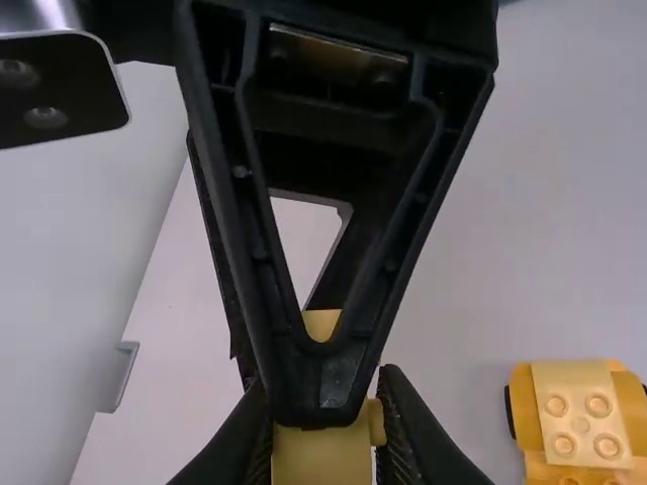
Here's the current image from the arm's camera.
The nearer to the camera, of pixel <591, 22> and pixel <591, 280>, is pixel <591, 280>.
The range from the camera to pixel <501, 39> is 35.4 cm.
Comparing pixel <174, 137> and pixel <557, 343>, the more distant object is pixel <174, 137>.
